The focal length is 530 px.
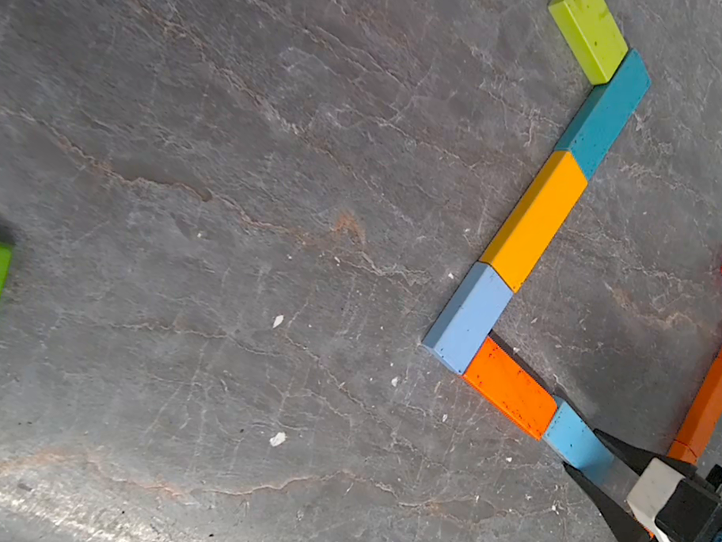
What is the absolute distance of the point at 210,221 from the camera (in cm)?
26.1

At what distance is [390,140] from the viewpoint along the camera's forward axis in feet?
0.967

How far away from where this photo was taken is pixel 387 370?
31.1cm

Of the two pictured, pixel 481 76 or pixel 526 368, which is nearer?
pixel 481 76

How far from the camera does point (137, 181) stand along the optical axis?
248 mm

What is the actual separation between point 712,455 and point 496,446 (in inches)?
12.08

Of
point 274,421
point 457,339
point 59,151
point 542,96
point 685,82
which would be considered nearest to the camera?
point 59,151

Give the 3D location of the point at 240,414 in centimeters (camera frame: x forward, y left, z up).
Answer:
(27.7, 5.8, -6.8)

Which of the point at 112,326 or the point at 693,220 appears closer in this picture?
the point at 112,326

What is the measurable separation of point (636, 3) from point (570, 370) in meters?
0.252

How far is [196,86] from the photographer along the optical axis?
9.97 inches

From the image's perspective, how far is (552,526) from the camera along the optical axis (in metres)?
0.393

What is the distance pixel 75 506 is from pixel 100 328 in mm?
75

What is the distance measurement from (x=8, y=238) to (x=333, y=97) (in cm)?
14.8

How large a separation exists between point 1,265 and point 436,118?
0.209 m

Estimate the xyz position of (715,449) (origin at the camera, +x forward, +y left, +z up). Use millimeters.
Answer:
(492, -372, -175)

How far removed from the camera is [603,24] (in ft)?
1.086

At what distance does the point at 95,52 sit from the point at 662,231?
394mm

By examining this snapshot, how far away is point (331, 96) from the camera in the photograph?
279 mm

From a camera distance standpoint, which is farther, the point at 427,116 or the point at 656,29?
the point at 656,29

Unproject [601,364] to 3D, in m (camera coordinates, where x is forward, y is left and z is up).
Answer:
(0.394, -0.193, -0.069)

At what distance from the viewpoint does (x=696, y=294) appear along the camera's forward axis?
439 millimetres

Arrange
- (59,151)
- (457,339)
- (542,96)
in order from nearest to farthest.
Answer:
(59,151), (457,339), (542,96)
